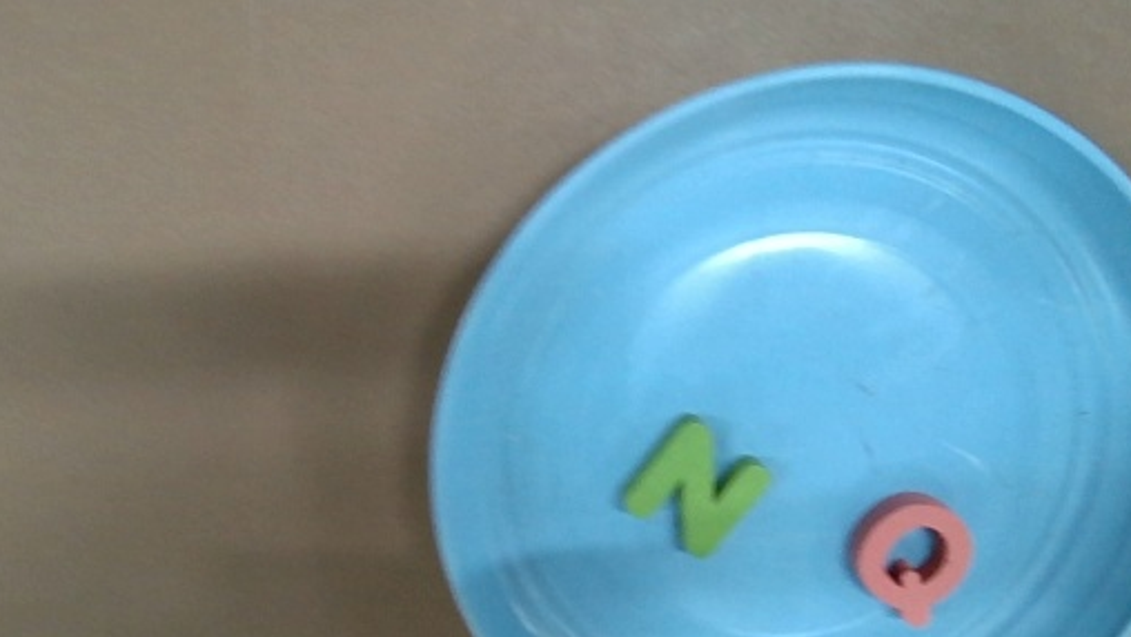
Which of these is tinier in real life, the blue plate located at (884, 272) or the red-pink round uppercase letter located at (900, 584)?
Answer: the red-pink round uppercase letter
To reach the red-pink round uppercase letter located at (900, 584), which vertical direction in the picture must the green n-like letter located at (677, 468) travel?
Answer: down
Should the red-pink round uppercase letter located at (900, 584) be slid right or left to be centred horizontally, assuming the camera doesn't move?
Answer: left
